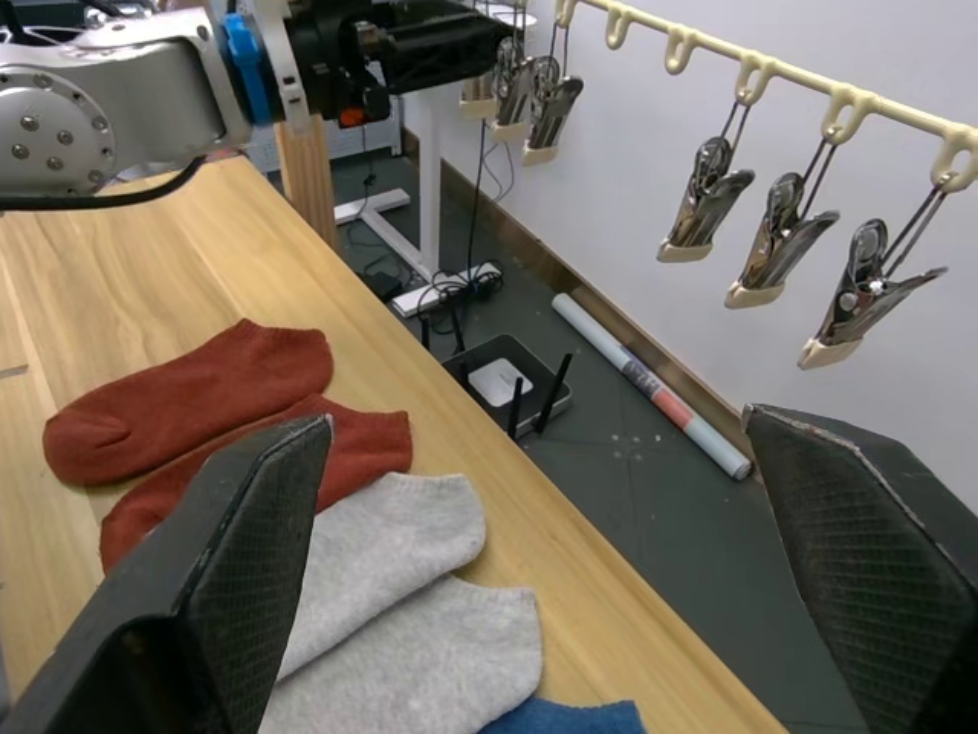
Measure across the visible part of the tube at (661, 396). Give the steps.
Actual size ~ 59.5 cm
Edge pixels: (554, 298), (747, 474)
Apparent size = sqrt((747 - 554)**2 + (474 - 298)**2) = 261 px
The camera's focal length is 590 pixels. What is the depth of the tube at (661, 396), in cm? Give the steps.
Distance = focal length * actual size / apparent size = 590 * 59.5 / 261 = 134.5 cm
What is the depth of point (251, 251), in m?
0.53
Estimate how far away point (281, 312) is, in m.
0.48
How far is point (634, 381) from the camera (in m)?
1.30
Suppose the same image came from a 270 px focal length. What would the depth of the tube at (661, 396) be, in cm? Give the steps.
Distance = focal length * actual size / apparent size = 270 * 59.5 / 261 = 61.6 cm
